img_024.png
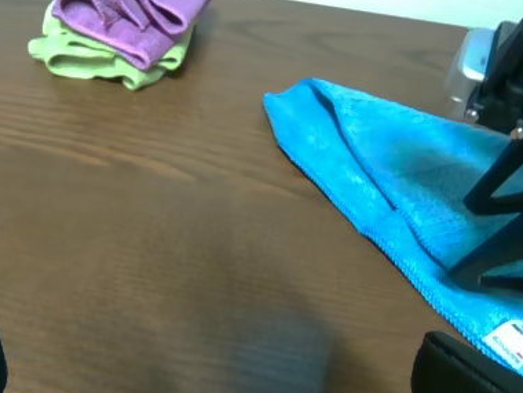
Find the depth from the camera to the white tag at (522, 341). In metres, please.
0.269 meters
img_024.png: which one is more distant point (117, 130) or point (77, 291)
point (117, 130)
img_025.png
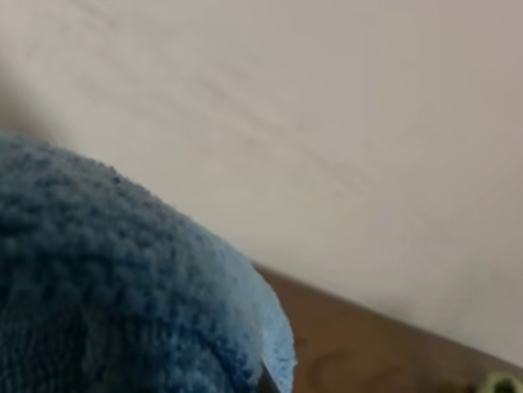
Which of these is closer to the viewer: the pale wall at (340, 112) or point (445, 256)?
the pale wall at (340, 112)
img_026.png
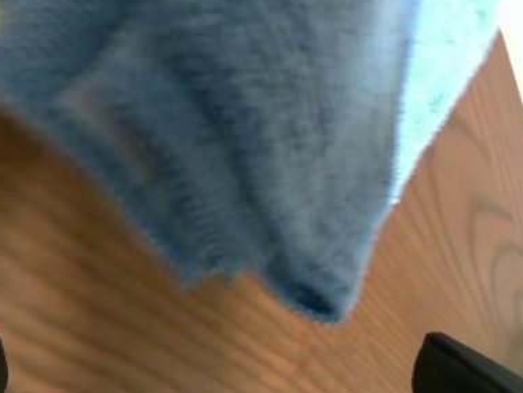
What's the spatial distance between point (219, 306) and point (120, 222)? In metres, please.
0.074 meters
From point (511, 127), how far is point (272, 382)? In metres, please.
0.302 meters
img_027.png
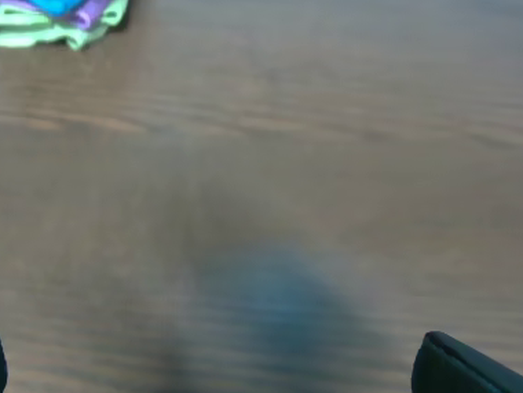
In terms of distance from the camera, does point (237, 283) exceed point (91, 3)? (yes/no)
no
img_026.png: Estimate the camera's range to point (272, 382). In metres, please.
0.265 meters
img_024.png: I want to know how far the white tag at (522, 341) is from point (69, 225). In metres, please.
0.273 meters
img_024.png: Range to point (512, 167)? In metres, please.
0.260 meters
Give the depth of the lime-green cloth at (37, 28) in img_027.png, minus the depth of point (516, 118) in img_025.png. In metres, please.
-0.059 meters
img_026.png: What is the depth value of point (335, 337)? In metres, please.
0.300 meters
